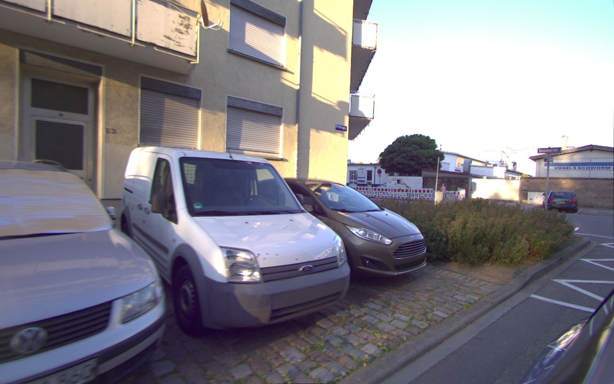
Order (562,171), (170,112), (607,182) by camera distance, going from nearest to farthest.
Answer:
(170,112) < (607,182) < (562,171)

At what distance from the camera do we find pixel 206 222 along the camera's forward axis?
302 cm

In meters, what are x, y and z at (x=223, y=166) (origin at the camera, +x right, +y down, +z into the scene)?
(-0.99, -0.26, 3.96)

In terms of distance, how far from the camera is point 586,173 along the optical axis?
25.4 metres

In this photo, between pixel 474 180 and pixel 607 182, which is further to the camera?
pixel 474 180

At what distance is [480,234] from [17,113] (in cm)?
913

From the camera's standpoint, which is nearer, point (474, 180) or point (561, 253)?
point (561, 253)

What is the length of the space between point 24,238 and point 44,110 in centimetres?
629

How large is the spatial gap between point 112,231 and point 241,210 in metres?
1.27

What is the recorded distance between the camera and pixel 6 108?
19.9 feet

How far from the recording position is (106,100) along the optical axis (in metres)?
7.13

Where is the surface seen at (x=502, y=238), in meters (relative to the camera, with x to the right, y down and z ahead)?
(3.86, 0.93, 6.14)

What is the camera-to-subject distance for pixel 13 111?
612cm

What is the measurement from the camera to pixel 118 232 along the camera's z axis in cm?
272

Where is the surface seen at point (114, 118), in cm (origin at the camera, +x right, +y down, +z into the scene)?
(-428, -152, 723)

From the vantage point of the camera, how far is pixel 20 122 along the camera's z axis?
624cm

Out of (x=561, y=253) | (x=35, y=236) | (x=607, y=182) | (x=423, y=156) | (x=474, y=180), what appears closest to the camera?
(x=35, y=236)

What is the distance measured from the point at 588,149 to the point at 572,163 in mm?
1423

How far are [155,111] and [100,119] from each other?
1202mm

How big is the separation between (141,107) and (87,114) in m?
1.15

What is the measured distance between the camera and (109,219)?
2.85 m

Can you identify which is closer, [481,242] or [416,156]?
[481,242]

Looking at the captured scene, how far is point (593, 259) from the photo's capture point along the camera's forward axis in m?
6.85
